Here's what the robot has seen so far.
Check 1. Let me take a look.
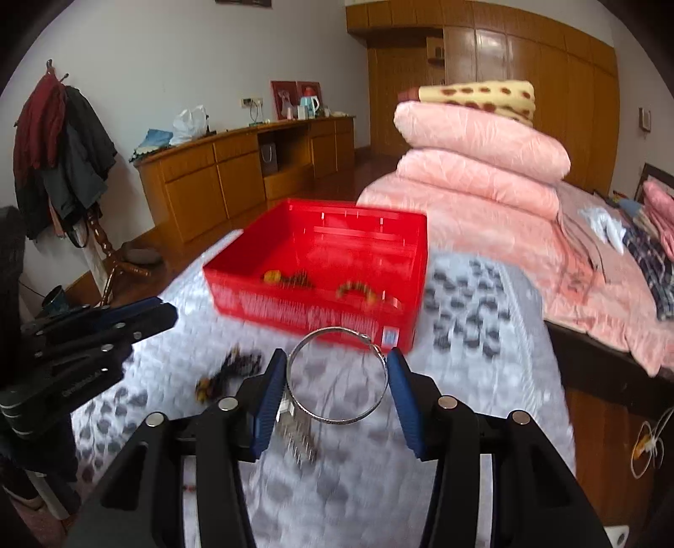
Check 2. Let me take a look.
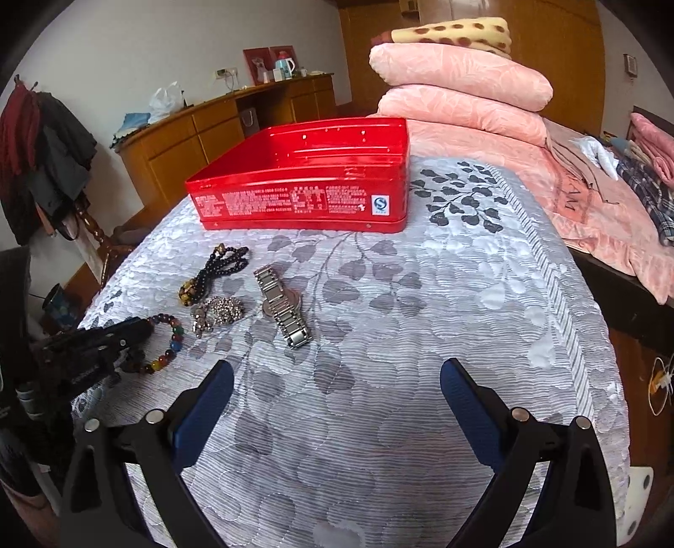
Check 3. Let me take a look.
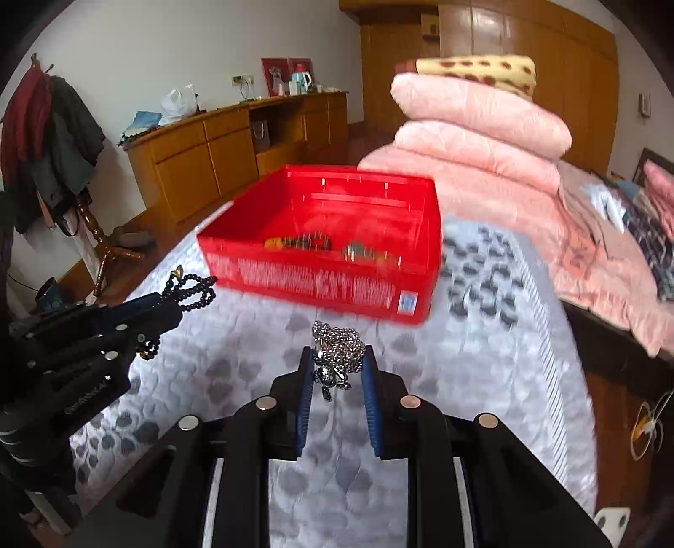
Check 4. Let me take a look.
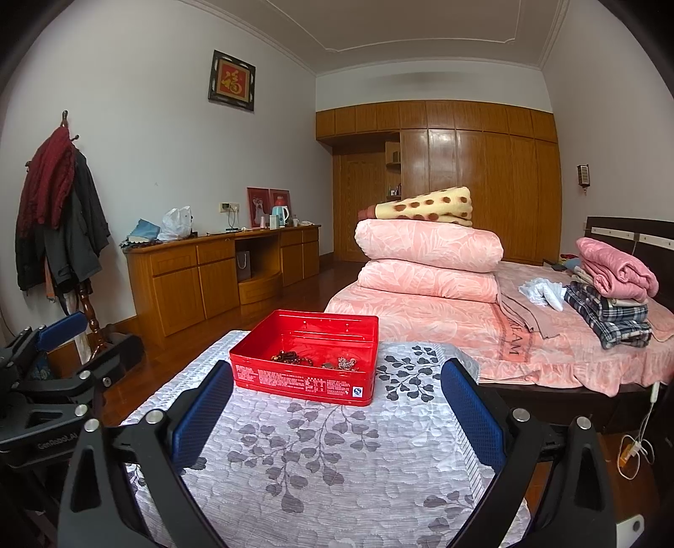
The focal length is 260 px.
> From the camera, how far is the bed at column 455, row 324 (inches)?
33.2
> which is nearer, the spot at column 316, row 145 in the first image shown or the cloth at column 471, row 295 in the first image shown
cloth at column 471, row 295 in the first image shown
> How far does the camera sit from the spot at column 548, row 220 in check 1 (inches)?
26.0
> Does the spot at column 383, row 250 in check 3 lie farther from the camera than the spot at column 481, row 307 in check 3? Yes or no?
yes
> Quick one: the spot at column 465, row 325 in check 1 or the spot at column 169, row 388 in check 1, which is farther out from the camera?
spot at column 465, row 325 in check 1
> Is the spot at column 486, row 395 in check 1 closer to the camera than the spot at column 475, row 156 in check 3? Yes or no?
yes
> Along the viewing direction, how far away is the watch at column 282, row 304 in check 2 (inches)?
7.2
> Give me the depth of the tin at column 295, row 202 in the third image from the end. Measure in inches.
9.3
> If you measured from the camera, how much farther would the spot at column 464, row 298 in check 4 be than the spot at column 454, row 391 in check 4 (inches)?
35.7
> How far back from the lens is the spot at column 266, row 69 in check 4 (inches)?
92.9
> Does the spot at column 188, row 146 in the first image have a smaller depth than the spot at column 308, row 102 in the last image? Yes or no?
yes
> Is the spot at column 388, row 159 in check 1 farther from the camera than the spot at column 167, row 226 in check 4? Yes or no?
yes
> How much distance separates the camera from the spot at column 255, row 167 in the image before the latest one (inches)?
68.0
